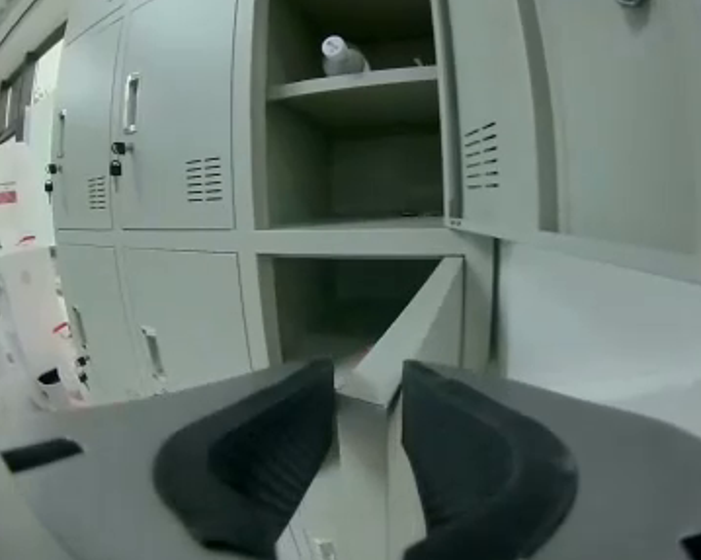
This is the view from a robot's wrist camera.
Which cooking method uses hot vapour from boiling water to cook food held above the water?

Steaming

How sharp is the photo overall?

It is rather soft, with the gripper in the foreground especially blurry.

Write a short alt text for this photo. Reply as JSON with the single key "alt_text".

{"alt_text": "A gripper holding the edge of an open door on a bank of light grey lockers"}

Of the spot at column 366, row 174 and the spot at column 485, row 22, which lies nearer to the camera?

the spot at column 485, row 22

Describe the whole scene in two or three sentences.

A gripper with two dark fingers is holding the edge of a pale door on a bank of light grey metal lockers. One upper compartment stands open, showing a shelf with a small item lying on it, while the lockers to the left are closed. Some white and red items are visible at the far left edge.

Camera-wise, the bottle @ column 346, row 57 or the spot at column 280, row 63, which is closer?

the bottle @ column 346, row 57

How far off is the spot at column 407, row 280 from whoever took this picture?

755 mm

